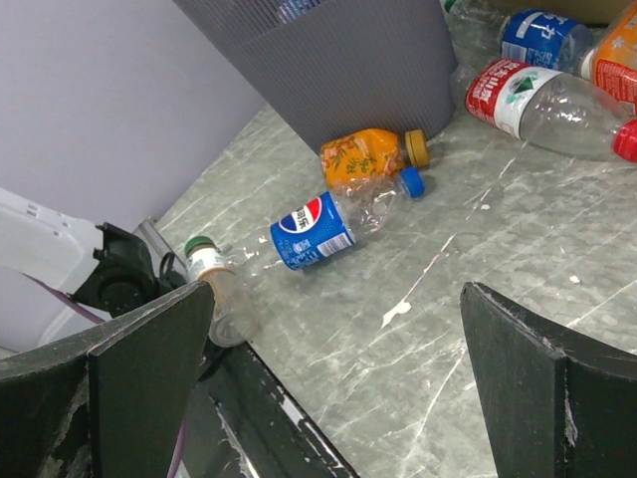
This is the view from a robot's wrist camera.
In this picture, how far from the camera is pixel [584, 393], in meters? 0.067 m.
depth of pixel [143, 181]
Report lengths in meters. 0.752 m.
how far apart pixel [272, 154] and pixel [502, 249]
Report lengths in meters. 0.415 m.
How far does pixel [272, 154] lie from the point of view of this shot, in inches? 26.9 in.
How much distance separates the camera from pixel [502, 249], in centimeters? 37.1 cm.
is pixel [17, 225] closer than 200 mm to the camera No.
